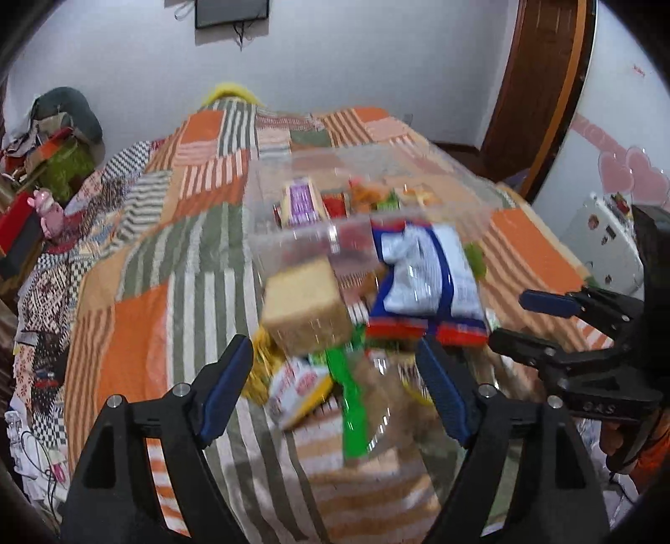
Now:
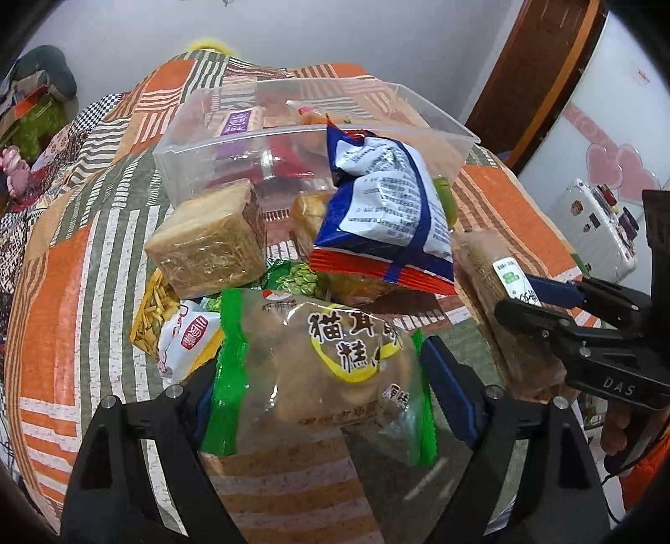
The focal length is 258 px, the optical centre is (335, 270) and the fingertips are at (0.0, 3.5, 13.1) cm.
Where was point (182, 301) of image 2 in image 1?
[290, 359]
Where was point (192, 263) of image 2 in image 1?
[302, 332]
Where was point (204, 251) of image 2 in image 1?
[315, 326]
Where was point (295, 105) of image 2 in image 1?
[342, 174]
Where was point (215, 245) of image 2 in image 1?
[323, 321]
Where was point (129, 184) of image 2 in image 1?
[199, 251]
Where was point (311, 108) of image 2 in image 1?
[358, 179]
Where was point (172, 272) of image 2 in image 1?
[285, 339]
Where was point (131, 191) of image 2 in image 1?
[203, 258]
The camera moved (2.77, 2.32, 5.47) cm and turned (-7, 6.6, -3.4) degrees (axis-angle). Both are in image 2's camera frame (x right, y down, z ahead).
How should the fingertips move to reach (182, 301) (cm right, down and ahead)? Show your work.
Match in image 1: (290, 359)
Lens distortion: too large to triangulate
Depth by eye ≈ 12.4 cm
Right of the camera ≈ -8.5 cm
Down from the camera ≈ 1.7 cm
Offset = (right, down, depth) − fingertips = (-8.5, 1.7, 12.4) − (0.0, 3.5, 13.1) = (-8.5, -1.8, -0.7) cm
If I closed now, would that point be between the fingertips? no
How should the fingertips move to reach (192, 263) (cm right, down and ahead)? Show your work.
Match in image 1: (302, 332)
Lens distortion: too large to triangulate
Depth by eye ≈ 11.2 cm
Right of the camera ≈ -7.0 cm
Down from the camera ≈ -0.4 cm
Offset = (right, down, depth) − fingertips = (-7.0, -0.4, 11.2) − (0.0, 3.5, 13.1) = (-7.0, -3.9, -1.9) cm
If I closed now, would that point be between the fingertips? no
